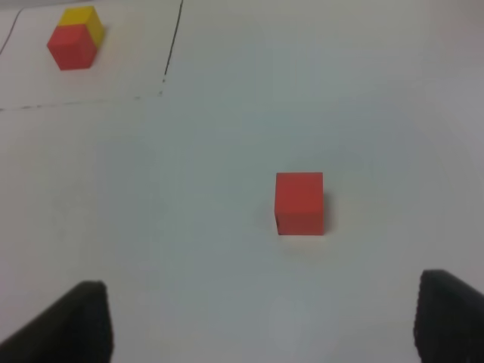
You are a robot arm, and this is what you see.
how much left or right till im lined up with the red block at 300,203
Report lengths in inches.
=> right: 2 inches
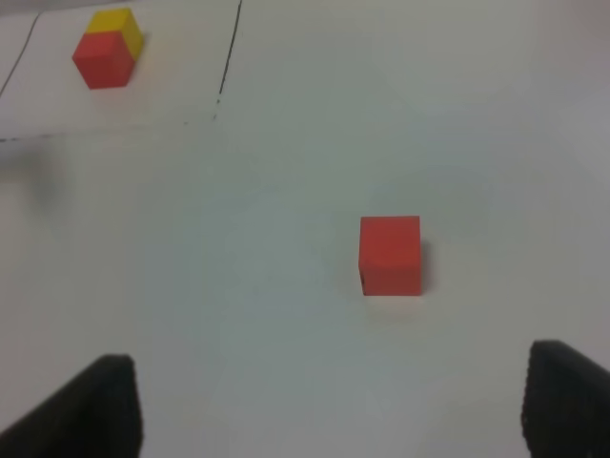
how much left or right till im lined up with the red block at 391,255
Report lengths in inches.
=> right: 2 inches
